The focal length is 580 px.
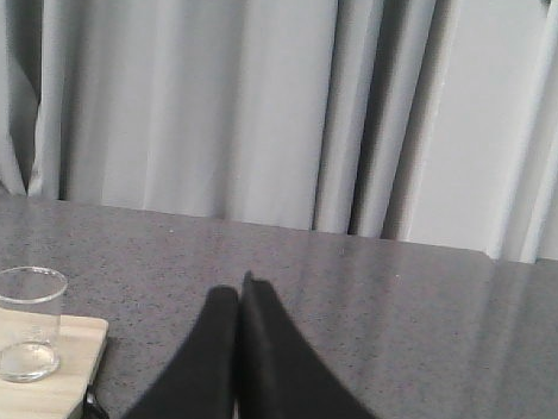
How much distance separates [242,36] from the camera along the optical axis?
2.420ft

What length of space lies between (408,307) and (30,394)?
38.8 cm

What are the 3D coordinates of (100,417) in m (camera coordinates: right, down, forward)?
(-0.114, 0.132, 0.380)

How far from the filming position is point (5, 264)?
1.881 ft

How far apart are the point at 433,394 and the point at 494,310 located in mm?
209

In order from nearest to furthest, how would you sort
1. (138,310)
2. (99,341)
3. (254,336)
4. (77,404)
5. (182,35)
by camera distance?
(254,336), (77,404), (99,341), (138,310), (182,35)

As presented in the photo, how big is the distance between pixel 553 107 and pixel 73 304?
626mm

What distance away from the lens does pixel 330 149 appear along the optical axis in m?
0.778

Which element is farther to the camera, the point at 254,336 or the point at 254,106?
the point at 254,106

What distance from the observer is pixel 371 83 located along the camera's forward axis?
30.45 inches

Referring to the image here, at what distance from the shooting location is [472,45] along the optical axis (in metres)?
0.740

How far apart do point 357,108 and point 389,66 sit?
0.071 metres

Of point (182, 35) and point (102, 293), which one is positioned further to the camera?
point (182, 35)

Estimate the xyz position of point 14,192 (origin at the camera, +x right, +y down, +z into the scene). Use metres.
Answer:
(-0.351, -0.023, 0.761)

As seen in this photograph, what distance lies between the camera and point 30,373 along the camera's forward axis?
1.270ft

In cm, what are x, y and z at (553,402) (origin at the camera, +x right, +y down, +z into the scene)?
(22.3, 15.6, 50.5)

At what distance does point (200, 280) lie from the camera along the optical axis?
1.999ft

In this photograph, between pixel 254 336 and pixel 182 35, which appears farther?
pixel 182 35

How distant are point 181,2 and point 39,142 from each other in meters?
0.257

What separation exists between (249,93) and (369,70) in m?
0.158

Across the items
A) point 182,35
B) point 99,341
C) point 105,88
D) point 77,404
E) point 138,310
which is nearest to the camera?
point 77,404

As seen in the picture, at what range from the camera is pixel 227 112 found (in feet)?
2.501

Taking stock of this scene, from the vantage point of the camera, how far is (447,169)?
2.593 feet
